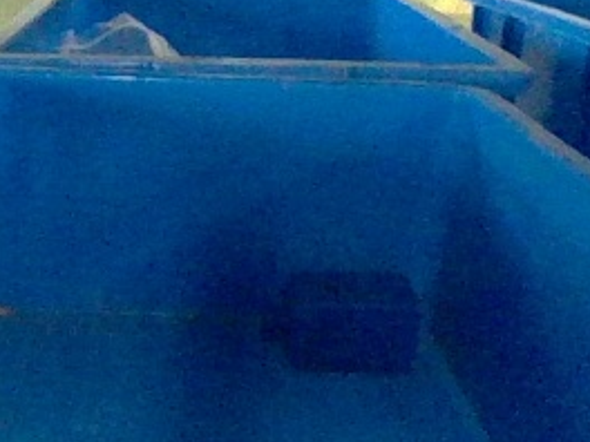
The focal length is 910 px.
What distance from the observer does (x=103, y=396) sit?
0.481m

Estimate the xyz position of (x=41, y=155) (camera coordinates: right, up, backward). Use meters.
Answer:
(-0.152, 0.040, -0.530)

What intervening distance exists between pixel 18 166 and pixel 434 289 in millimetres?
262

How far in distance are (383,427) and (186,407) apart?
103 mm

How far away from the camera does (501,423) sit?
0.453 meters

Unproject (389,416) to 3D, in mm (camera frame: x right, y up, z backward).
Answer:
(49, -104, -482)

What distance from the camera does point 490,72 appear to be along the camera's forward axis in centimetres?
56.5

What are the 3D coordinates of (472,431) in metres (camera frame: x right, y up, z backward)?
(0.090, -0.109, -0.473)

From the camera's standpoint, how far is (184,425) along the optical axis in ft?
1.517

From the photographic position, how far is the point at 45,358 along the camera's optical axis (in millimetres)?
508

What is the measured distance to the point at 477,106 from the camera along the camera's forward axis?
516mm

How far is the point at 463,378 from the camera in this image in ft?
1.667

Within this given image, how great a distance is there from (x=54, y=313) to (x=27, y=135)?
0.374 ft

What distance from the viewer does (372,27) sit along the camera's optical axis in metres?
0.971

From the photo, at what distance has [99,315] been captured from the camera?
1.823ft
